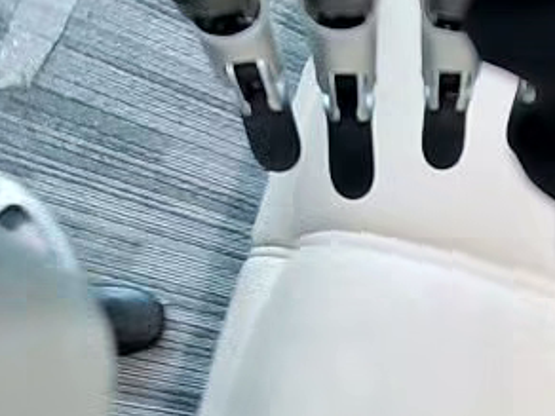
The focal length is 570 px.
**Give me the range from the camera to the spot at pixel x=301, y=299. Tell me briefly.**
It's 0.315 metres away.

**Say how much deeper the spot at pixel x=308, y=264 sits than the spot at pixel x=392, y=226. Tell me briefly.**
About 0.044 metres further away.

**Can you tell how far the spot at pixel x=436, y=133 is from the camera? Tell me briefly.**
Roughly 0.175 metres.

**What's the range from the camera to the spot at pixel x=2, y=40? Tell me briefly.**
Its depth is about 0.624 metres.

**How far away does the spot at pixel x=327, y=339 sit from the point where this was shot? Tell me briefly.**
0.279 metres.

